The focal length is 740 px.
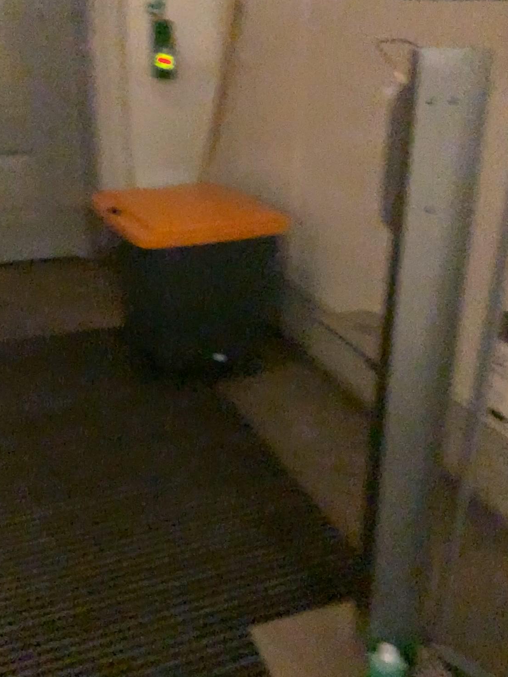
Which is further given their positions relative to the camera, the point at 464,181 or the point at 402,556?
the point at 402,556

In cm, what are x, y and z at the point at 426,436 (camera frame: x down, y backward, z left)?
(20, -149, -35)

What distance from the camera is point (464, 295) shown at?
6.85 feet

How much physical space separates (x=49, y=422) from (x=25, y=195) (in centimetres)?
225

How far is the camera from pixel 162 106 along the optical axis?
385 cm

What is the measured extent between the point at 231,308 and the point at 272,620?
1.48 metres

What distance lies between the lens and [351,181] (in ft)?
8.55

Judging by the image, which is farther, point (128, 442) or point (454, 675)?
point (128, 442)

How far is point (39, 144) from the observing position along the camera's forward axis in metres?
4.40

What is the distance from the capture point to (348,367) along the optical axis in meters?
2.81

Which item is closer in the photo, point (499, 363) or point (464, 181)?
point (464, 181)

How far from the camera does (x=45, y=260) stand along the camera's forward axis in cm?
454

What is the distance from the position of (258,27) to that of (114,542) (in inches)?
85.0

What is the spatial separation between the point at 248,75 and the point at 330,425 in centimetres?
156

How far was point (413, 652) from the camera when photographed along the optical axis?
1.73 m

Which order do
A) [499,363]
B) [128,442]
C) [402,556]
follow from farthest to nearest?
[128,442] > [499,363] > [402,556]

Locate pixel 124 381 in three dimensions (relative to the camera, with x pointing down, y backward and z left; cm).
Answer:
(18, -301, 53)

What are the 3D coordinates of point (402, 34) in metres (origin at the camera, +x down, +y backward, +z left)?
(-0.90, -2.24, -0.44)

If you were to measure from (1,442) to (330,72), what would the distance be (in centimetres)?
174

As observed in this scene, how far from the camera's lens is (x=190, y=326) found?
9.73 feet

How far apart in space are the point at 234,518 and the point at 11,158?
303 centimetres

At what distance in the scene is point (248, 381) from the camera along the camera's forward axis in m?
3.05

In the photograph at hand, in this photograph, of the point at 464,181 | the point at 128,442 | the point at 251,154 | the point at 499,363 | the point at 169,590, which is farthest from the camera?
the point at 251,154
